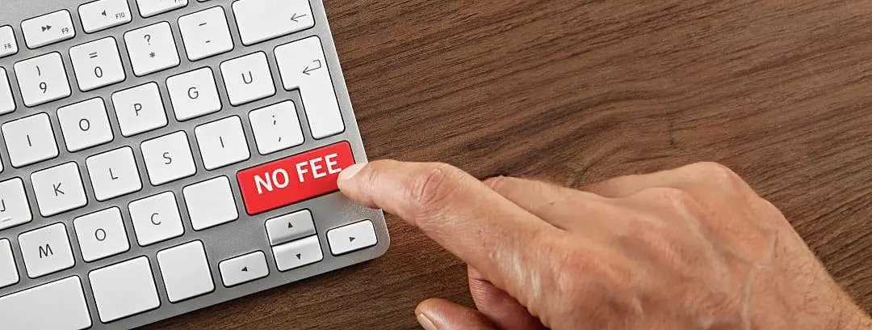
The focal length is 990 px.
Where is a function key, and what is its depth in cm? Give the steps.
Location: (48, 29)
Edges: (24, 35), (72, 23)
Span in pixels = sqrt((72 - 24)^2 + (35 - 23)^2) = 49 px
Actual span ≈ 1.7 cm
Depth = focal length * actual span / span in pixels = 990 * 1.7 / 49 = 34.3 cm
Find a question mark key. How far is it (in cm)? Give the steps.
Location: (152, 48)
Edges: (127, 52), (174, 44)
Span in pixels = sqrt((174 - 127)^2 + (52 - 44)^2) = 48 px
Actual span ≈ 1.6 cm
Depth = focal length * actual span / span in pixels = 990 * 1.6 / 48 = 33.0 cm
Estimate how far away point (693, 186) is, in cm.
33.1
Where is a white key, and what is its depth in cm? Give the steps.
Location: (312, 84)
Edges: (293, 42), (333, 134)
Span in pixels = sqrt((333 - 293)^2 + (134 - 42)^2) = 100 px
Actual span ≈ 3.4 cm
Depth = focal length * actual span / span in pixels = 990 * 3.4 / 100 = 33.7 cm
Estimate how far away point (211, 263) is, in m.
0.336
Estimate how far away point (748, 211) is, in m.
0.330
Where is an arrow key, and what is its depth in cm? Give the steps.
Location: (291, 227)
Edges: (267, 234), (312, 221)
Span in pixels = sqrt((312 - 267)^2 + (234 - 221)^2) = 47 px
Actual span ≈ 1.6 cm
Depth = focal length * actual span / span in pixels = 990 * 1.6 / 47 = 33.7 cm
